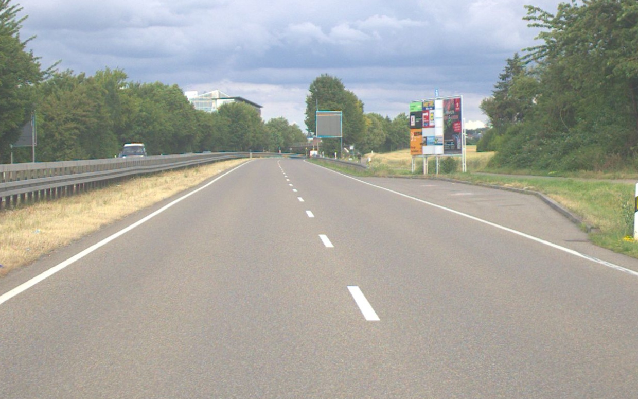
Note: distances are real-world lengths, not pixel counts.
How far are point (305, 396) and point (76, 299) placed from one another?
7149mm

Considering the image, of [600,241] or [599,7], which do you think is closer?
[600,241]

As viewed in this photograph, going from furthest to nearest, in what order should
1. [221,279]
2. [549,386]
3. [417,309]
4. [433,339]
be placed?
[221,279] > [417,309] > [433,339] > [549,386]

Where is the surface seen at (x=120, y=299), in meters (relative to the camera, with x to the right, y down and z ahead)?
(-2.00, 1.00, 17.82)

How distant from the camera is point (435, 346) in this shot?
13799mm

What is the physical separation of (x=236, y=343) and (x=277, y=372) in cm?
192

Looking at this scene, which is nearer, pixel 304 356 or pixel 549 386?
pixel 549 386

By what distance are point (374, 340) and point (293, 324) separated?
1.45 meters

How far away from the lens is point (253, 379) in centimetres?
1173

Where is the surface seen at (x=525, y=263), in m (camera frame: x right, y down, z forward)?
(2.76, 0.85, 23.60)

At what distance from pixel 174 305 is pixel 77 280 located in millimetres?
3061

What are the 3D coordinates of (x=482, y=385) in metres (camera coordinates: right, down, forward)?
(1.06, 1.20, 11.47)

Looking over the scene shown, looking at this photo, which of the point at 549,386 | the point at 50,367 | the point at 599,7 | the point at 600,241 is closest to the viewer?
the point at 549,386

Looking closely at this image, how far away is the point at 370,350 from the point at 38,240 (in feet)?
48.7

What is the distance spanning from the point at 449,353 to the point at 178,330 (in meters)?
2.75

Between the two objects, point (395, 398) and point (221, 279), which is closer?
point (395, 398)

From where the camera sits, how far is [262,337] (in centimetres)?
1445

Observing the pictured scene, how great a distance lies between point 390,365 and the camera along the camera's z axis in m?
12.4

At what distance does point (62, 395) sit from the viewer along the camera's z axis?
1097cm

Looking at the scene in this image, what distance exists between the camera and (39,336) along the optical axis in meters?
14.3

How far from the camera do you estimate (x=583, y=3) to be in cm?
7337

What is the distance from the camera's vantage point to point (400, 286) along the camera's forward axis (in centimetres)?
1985

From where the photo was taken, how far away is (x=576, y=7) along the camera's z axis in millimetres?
70266
